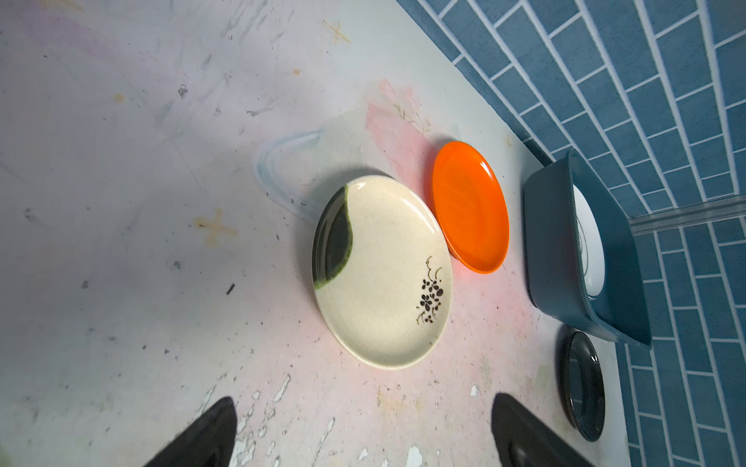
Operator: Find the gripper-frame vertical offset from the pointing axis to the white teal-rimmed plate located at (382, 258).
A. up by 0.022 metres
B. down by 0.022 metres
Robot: B. down by 0.022 metres
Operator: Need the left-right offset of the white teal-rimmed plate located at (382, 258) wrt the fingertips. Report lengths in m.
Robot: Right by 0.019 metres
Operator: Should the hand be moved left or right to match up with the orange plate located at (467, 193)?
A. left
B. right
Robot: B. right
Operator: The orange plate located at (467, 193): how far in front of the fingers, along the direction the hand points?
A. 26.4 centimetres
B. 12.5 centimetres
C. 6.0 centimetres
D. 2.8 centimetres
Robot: A. 26.4 centimetres
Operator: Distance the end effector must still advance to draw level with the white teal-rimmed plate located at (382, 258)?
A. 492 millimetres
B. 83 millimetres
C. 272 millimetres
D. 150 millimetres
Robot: D. 150 millimetres
